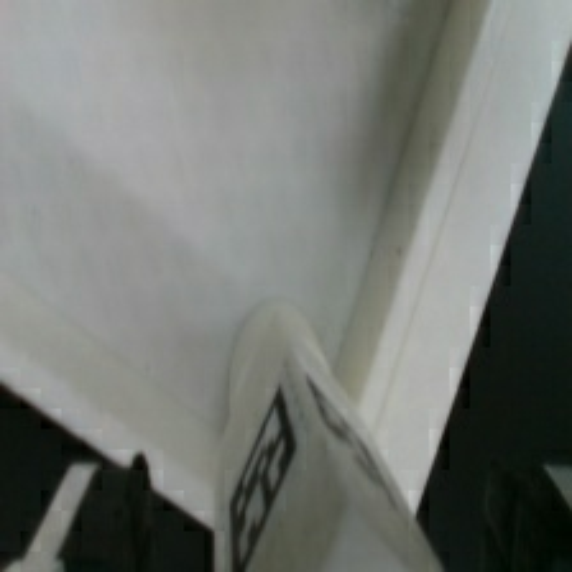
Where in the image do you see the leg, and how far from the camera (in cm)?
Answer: (287,460), 7.7 centimeters
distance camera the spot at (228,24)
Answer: approx. 13.2 centimeters
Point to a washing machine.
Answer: no washing machine in this image
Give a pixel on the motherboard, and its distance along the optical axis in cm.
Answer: no motherboard in view
